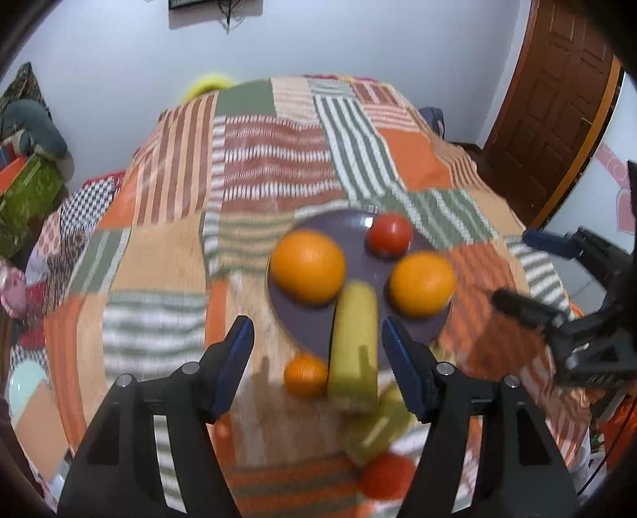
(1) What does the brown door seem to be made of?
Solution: Wood
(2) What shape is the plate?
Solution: The plate is round.
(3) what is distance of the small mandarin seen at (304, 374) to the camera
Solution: 16.5 cm
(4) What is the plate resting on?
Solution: A striped patchwork cloth
